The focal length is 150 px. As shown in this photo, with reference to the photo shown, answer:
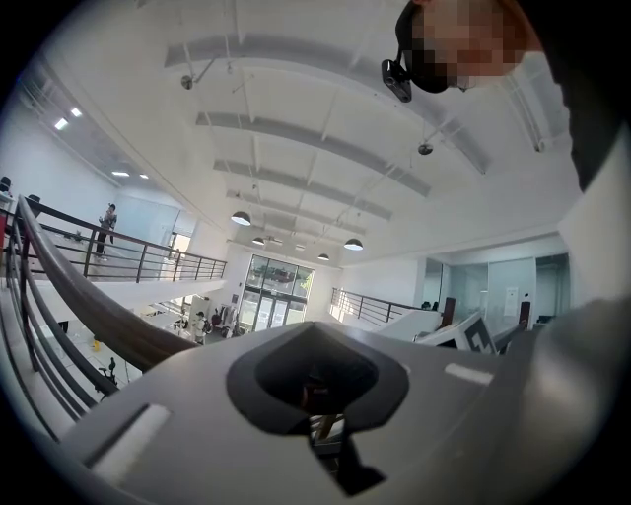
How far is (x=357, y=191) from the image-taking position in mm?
3656

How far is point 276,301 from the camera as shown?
6959mm

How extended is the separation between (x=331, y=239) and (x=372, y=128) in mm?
4696

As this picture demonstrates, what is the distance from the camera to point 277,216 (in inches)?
225.55

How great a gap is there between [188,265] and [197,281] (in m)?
0.619

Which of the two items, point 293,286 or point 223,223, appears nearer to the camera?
point 223,223

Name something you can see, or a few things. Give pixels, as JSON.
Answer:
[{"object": "handrail", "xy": [108, 330]}]

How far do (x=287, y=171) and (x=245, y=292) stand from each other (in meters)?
5.779

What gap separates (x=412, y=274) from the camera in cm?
320.7

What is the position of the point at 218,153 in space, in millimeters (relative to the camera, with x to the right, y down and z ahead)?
(-2412, -2486, 3038)

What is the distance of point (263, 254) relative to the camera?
6.831m

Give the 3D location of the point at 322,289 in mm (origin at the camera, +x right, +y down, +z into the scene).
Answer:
(482, 1920, 7225)

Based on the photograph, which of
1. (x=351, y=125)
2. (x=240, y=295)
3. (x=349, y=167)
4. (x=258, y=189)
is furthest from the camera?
(x=240, y=295)

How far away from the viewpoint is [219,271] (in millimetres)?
6039

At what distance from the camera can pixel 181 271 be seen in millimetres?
3471

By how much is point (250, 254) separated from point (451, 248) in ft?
23.433

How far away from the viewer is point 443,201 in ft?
8.069

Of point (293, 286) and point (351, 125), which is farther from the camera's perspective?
point (293, 286)
